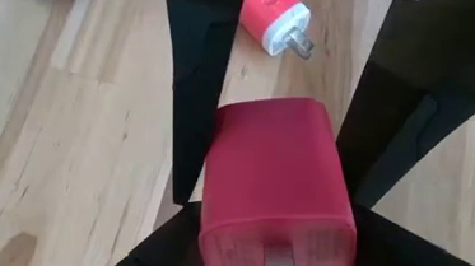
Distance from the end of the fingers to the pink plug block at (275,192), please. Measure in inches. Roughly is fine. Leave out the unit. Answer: 1
